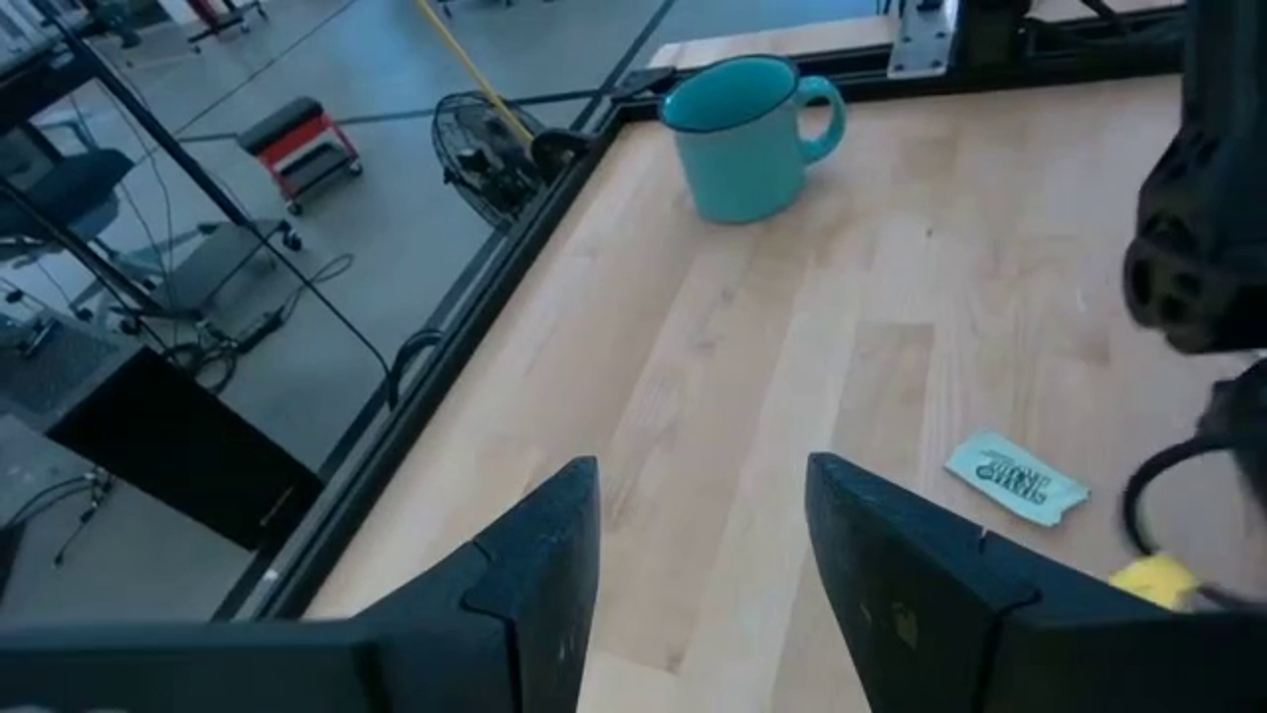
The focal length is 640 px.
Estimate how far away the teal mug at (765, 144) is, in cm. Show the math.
Actual size: about 12.8 cm
Opposite edges: (731, 59), (789, 202)
Apparent size = sqrt((789 - 731)^2 + (202 - 59)^2) = 154 px
Depth = focal length * actual size / apparent size = 640 * 12.8 / 154 = 53.2 cm
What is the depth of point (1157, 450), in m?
0.32
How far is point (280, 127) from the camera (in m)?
3.11
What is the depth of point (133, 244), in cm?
307.4
